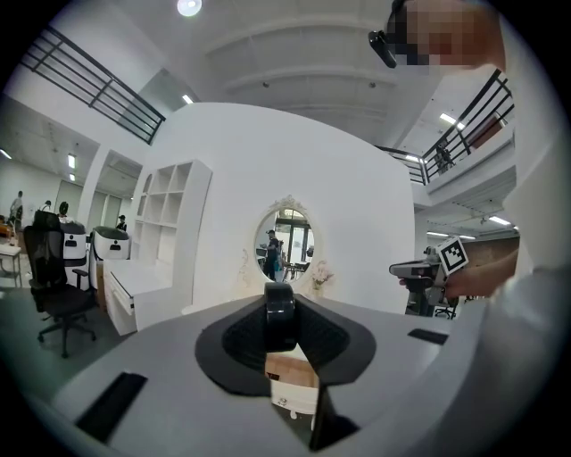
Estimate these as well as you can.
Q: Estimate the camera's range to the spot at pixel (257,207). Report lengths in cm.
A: 107.7 centimetres
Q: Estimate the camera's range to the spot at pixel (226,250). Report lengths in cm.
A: 108.1 centimetres
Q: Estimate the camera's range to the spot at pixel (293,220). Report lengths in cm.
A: 102.5 centimetres
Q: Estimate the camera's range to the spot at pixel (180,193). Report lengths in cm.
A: 98.1 centimetres
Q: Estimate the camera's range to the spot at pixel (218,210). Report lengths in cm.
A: 115.6 centimetres
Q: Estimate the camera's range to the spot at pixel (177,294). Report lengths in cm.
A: 93.3 centimetres
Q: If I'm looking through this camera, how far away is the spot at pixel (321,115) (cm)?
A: 358.1 centimetres
